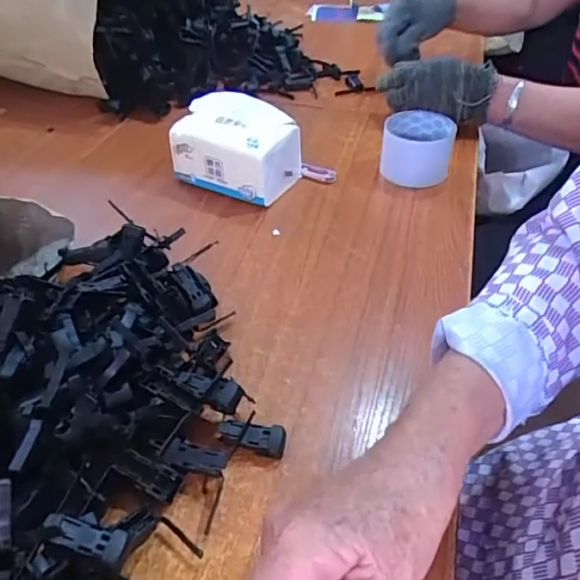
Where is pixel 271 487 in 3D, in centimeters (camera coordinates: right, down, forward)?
(-1.3, 13.6, 35.9)

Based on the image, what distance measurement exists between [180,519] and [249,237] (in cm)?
30.2

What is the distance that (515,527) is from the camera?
37.1 cm

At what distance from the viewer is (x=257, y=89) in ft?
2.723

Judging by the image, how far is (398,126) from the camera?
0.654 m

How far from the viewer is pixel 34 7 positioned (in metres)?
0.690

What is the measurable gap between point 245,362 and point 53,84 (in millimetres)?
604

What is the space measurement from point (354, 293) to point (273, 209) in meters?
0.161

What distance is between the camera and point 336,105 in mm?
801

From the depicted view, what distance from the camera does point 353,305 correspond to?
1.615ft

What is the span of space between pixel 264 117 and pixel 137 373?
343mm

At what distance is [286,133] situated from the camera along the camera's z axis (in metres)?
0.591

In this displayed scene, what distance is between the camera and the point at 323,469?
0.372 metres

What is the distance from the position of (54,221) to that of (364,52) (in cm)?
83.7

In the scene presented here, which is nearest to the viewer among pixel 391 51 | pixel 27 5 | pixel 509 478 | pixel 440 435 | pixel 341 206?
pixel 440 435

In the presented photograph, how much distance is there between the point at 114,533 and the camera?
29.7cm

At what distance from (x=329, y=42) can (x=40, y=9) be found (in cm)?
58.8

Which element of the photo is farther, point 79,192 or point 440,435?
point 79,192

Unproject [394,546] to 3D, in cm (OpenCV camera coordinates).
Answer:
(4.4, 10.9, 22.0)

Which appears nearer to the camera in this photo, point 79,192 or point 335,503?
point 335,503

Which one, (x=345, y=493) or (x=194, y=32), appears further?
(x=194, y=32)

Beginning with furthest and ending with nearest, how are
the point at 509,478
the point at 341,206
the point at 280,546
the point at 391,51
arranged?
the point at 391,51, the point at 341,206, the point at 509,478, the point at 280,546

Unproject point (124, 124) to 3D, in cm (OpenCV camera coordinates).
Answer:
(-24.0, -24.0, 75.5)
